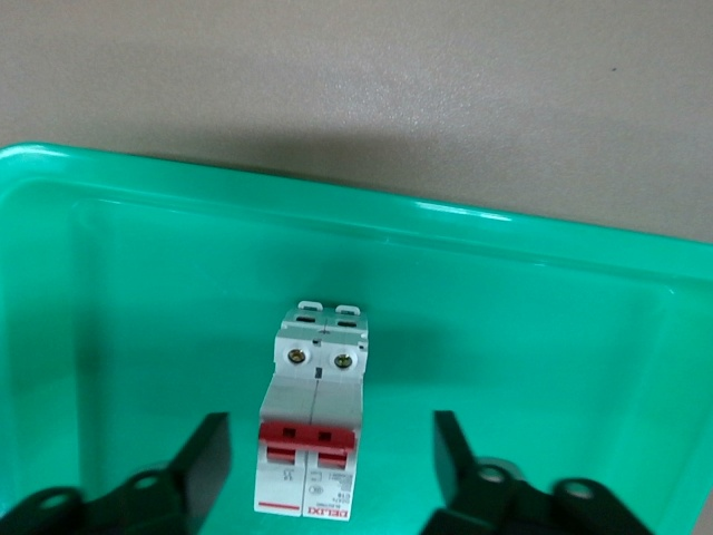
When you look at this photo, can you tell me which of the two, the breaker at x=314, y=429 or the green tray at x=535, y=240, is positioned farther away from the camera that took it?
As for the breaker at x=314, y=429 and the green tray at x=535, y=240, the farther away is the green tray.
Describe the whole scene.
A white circuit breaker with a red switch bar lies in a green plastic tray on a greyish-beige surface. Two black gripper fingers reach in from the bottom of the view, one on each side of the breaker.
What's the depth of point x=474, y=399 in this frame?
The distance between the camera and point x=474, y=399 comes out to 21.8 centimetres.
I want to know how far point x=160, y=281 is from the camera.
The range from the camera to point x=160, y=281 is 20.3 centimetres.
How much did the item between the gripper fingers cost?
Can't tell from the photo.
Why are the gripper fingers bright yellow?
The gripper fingers are black, not yellow.
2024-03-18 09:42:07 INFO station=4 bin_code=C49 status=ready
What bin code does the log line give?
The bin code is C49.
